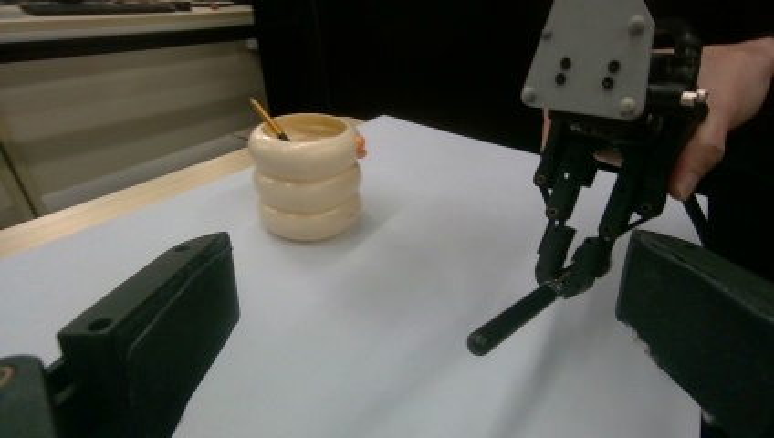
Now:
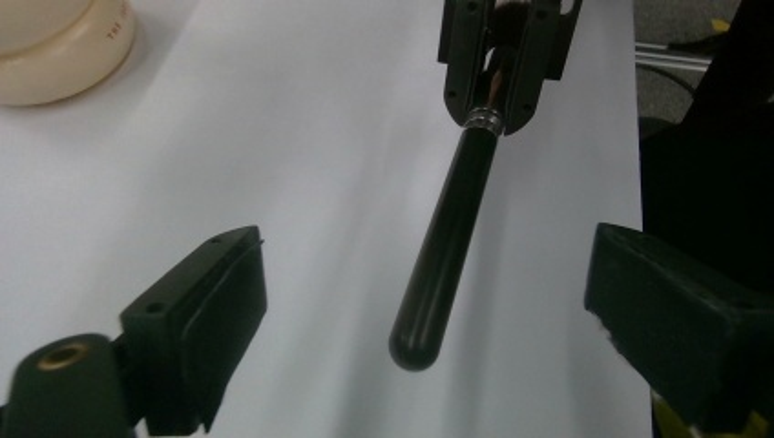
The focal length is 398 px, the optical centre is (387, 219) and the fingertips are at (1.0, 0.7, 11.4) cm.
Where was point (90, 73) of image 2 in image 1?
[328, 232]
